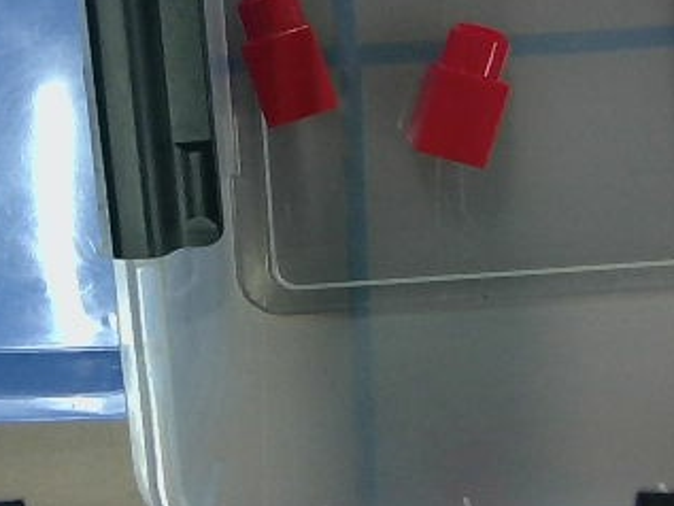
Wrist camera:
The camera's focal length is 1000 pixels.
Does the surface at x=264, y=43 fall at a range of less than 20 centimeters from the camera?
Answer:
No.
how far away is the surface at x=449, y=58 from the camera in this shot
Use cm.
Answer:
Approximately 43.1 centimeters.
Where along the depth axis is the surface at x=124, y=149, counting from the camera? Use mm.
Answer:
The depth is 273 millimeters.
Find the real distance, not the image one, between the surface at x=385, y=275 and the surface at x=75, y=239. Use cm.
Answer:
I'd say 14.9 centimeters.
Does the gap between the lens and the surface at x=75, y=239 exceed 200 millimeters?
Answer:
Yes.
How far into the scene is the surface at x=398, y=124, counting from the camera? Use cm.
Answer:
Its depth is about 46.2 centimeters.
